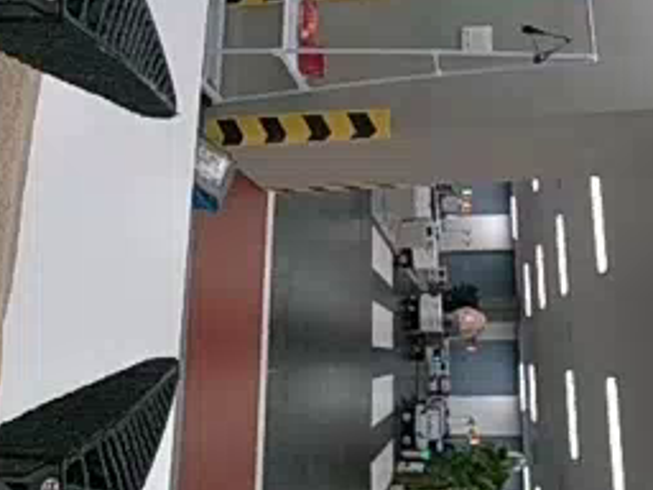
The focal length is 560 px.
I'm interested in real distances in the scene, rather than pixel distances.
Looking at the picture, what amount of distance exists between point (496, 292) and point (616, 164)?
35.389 feet

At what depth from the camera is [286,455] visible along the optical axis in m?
3.64

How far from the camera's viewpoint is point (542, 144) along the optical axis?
7.582 ft

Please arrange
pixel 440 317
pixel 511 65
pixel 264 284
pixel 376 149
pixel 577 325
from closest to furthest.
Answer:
pixel 511 65 → pixel 376 149 → pixel 264 284 → pixel 577 325 → pixel 440 317

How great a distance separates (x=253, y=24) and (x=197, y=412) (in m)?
1.72

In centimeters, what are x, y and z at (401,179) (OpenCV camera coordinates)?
(39.6, -33.8, 285.0)

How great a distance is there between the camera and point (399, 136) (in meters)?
2.30

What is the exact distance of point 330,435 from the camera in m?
4.67

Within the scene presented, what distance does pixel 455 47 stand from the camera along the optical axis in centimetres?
220.8

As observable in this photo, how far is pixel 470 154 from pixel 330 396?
2.87 m

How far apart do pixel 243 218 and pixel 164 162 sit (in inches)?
99.78

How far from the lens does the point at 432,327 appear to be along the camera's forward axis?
1047.4 cm

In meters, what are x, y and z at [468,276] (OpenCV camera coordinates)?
(3.426, 0.767, 13.076)

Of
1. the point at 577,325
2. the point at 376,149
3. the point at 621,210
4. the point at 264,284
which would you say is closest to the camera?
the point at 376,149

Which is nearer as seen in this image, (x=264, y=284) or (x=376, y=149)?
(x=376, y=149)

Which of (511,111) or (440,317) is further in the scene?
(440,317)

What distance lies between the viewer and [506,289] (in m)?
12.80

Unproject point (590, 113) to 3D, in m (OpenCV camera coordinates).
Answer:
(1.020, -0.508, 2.027)

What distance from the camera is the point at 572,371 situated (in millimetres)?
7690

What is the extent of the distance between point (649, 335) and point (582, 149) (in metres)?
3.00

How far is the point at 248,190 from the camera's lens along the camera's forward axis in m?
3.12

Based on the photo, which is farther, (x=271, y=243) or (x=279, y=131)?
(x=271, y=243)

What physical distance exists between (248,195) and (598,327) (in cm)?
502.8
